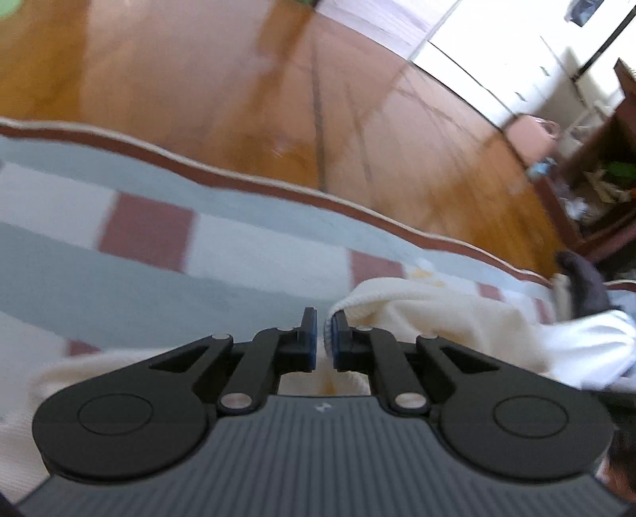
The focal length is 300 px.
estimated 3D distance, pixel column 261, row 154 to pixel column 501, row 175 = 76.2 cm
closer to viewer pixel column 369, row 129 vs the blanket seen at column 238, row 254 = The blanket seen at column 238, row 254
